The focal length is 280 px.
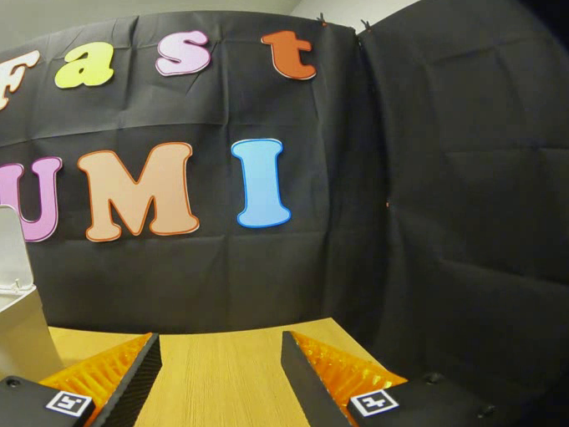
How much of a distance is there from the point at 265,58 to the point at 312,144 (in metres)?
0.419

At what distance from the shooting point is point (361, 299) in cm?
90.9

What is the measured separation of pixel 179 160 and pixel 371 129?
696mm

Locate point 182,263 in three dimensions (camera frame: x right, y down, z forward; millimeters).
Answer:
(-291, 163, 744)

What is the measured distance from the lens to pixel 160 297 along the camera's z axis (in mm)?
720

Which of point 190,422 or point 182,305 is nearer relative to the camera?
point 190,422

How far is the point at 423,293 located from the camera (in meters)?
0.812

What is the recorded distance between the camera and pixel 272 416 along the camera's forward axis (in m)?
0.367

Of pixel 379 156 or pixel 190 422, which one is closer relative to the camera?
pixel 190 422

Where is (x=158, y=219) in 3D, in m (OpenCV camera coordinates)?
(-0.358, 0.014, 0.730)

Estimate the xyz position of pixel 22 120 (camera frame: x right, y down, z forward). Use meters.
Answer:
(-0.889, -0.426, 0.590)

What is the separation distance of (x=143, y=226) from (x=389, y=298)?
2.921 feet

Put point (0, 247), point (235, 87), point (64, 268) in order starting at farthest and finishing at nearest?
point (235, 87) > point (64, 268) > point (0, 247)

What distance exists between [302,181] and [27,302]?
79.7 centimetres

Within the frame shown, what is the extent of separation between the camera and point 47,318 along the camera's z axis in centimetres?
59.7

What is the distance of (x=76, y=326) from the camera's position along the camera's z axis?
24.83 inches

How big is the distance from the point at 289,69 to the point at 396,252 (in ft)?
2.712

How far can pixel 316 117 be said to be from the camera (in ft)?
2.965

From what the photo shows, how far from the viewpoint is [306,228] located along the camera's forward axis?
0.850m

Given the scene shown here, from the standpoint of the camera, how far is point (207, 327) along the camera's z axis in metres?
0.758

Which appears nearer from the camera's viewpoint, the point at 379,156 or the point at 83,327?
the point at 83,327

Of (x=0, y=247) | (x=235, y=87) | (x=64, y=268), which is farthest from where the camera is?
(x=235, y=87)

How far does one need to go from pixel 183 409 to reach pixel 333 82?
118.7 centimetres
